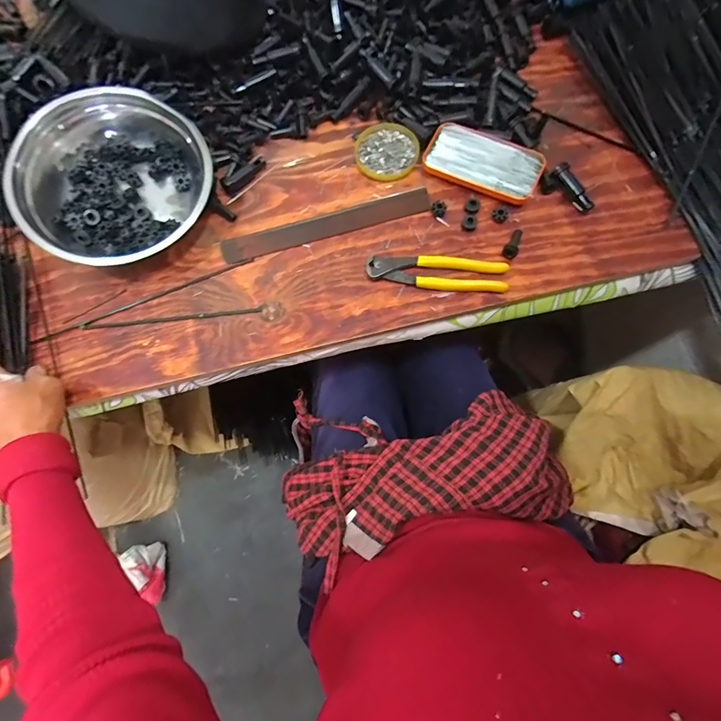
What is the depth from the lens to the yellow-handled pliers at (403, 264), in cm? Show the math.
Opposite edges: (366, 274), (507, 283)
Physical span across the line of sight ≈ 16.9 cm
Span in pixels = sqrt((507 - 366)^2 + (283 - 274)^2) = 141 px
Focal length ≈ 400 px
Depth = focal length * physical span / span in pixels = 400 * 16.9 / 141 = 47.9 cm
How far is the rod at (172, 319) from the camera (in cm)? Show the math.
Opposite edges: (80, 327), (264, 309)
Physical span across the line of sight ≈ 22.6 cm
Span in pixels = sqrt((264 - 80)^2 + (327 - 309)^2) = 185 px
Depth = focal length * physical span / span in pixels = 400 * 22.6 / 185 = 48.9 cm
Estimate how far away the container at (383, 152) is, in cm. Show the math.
Opposite edges: (354, 151), (419, 151)
Physical span across the line of sight ≈ 8.7 cm
Span in pixels = 419 - 354 = 65 px
Depth = focal length * physical span / span in pixels = 400 * 8.7 / 65 = 53.5 cm
